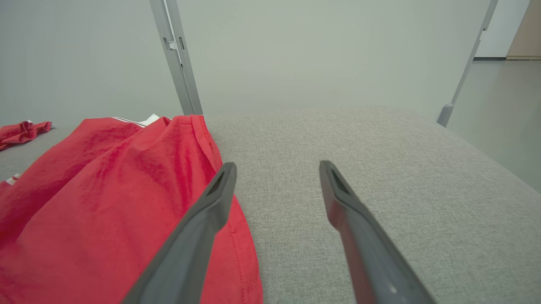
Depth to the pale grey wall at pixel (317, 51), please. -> approximately 66.9cm
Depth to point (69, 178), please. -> approximately 24.1cm
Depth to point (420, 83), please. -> approximately 73.9cm
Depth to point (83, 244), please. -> approximately 18.4cm
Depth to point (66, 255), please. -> approximately 17.8cm
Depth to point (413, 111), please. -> approximately 46.2cm
